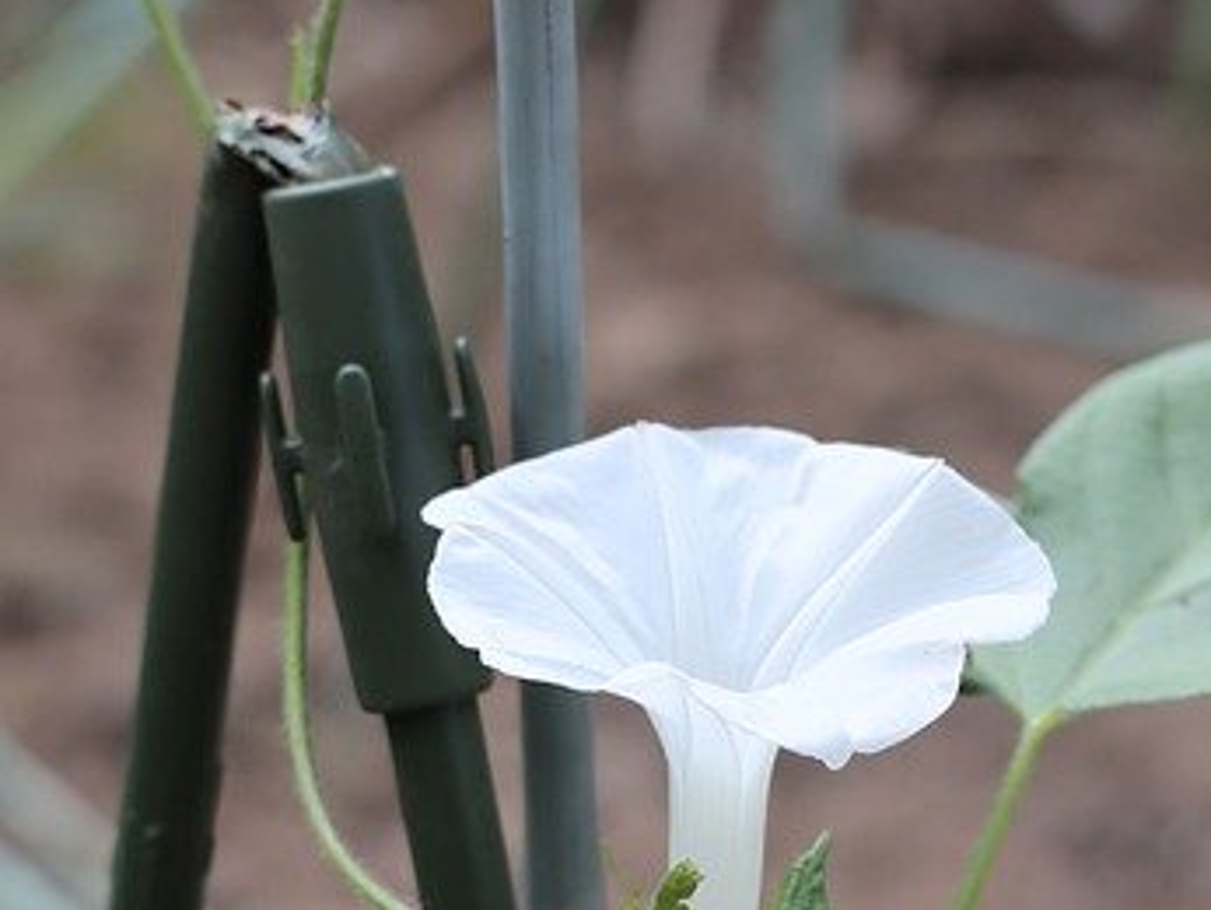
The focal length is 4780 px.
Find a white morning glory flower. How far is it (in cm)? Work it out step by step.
Position in the image: (733, 614)
Endpoints: (432, 586), (1034, 628)
Size in pixels = √((1034 − 432)² + (628 − 586)²) = 603 px
Physical size ≈ 5.9 cm
Depth = focal length × physical size ÷ size in pixels = 4780 × 5.9 ÷ 603 = 46.8 cm
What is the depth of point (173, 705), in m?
0.522
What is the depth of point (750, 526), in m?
0.475
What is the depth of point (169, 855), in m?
0.524
